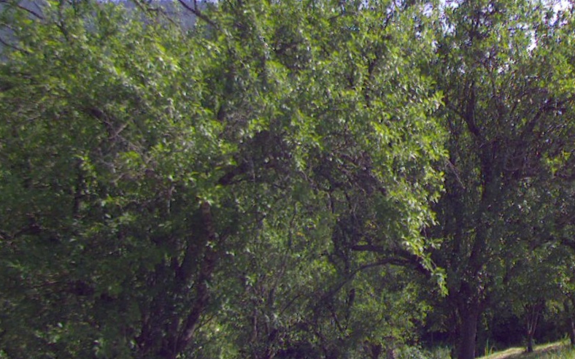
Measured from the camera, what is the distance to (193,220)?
7316mm

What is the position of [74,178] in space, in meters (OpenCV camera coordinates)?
(-1.97, 0.00, 7.11)

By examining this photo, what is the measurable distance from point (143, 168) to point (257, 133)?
198 cm

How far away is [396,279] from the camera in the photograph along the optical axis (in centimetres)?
1735

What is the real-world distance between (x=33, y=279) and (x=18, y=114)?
171 cm

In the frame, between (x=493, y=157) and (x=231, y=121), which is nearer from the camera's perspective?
(x=231, y=121)

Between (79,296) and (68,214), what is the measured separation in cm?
140

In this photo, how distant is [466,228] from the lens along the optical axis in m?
11.3

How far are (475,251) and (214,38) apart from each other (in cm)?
700

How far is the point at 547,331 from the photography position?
135 ft

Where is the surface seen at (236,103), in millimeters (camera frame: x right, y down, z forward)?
(-488, -713, 7299)

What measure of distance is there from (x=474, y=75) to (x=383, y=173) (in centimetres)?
269

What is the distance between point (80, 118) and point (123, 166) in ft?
8.01

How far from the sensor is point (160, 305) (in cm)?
818

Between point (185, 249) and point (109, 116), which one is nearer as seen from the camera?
point (109, 116)

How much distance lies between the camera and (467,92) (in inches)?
426

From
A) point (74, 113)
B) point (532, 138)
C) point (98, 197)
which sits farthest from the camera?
point (532, 138)

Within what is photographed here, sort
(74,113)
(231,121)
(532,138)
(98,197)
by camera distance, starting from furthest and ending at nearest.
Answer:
(532,138) → (74,113) → (98,197) → (231,121)

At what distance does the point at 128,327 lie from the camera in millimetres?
8011

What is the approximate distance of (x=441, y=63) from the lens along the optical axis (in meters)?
10.9

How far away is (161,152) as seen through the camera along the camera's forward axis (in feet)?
18.3

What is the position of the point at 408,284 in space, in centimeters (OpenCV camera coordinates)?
(300, 247, 1745)

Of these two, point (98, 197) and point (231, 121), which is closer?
point (231, 121)
